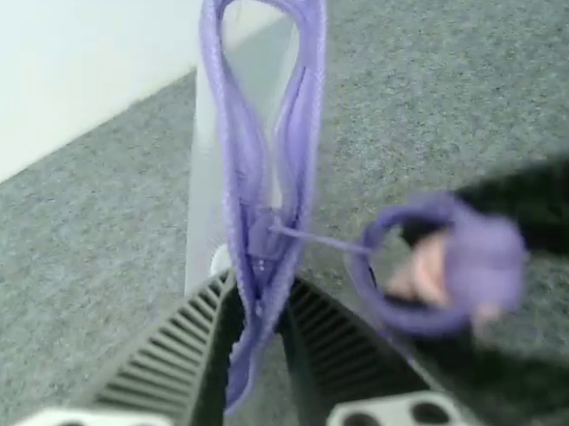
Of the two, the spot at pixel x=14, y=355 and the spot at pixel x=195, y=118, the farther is the spot at pixel x=195, y=118.
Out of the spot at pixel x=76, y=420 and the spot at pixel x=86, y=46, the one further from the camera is the spot at pixel x=86, y=46.
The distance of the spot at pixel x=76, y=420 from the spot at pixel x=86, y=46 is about 40.2 centimetres.
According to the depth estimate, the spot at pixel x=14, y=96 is 37.7 centimetres from the camera.
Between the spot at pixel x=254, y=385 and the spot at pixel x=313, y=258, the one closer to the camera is the spot at pixel x=254, y=385.
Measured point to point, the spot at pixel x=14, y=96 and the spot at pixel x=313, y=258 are 29.4 centimetres apart.
